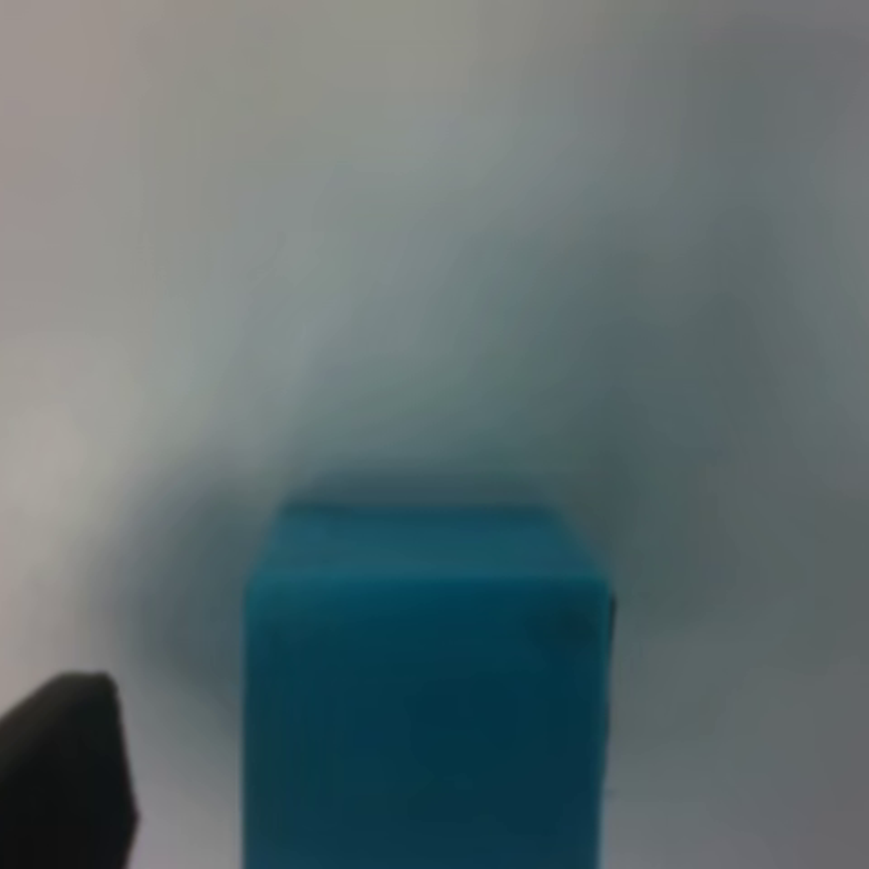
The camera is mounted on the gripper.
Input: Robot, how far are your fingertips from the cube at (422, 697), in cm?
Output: 1.0 cm
